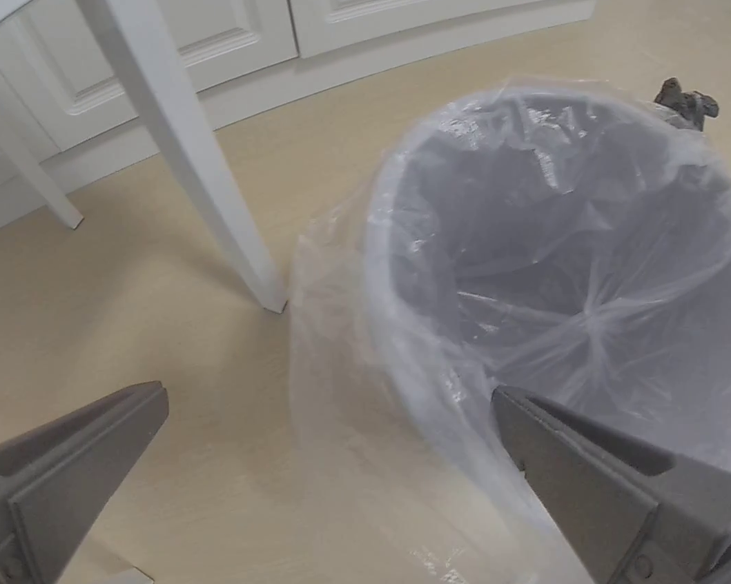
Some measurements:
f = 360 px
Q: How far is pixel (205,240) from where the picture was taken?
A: The distance from the camera to pixel (205,240) is 16.8 inches.
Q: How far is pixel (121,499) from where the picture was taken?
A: The distance from the camera to pixel (121,499) is 11.9 inches.
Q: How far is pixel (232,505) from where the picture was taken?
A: The distance from the camera to pixel (232,505) is 12.2 inches.
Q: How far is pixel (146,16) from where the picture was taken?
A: The distance from the camera to pixel (146,16) is 4.1 inches.
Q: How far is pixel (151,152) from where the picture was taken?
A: The distance from the camera to pixel (151,152) is 19.1 inches.
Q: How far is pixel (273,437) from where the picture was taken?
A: The distance from the camera to pixel (273,437) is 13.3 inches.
